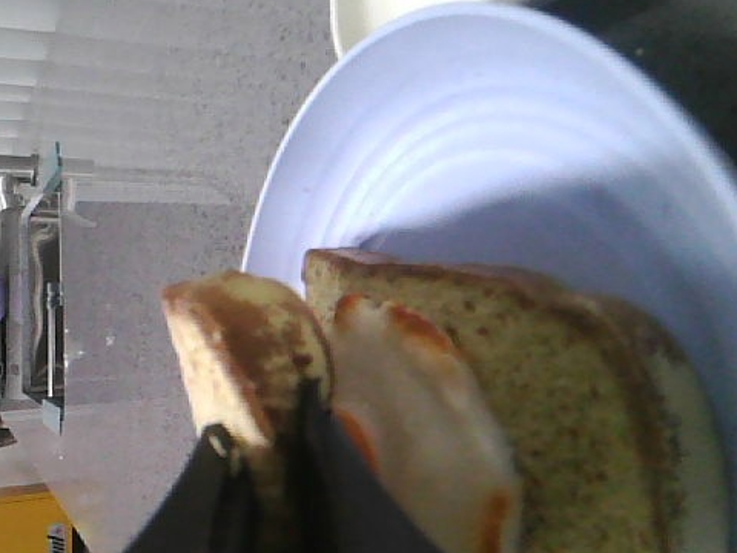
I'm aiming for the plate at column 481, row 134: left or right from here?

right

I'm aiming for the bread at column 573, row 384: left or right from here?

right

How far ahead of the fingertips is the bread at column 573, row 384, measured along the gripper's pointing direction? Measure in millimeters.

27

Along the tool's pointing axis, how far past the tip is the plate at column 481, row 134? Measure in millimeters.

94

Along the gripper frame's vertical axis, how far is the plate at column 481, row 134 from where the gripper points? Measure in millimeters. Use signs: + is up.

36

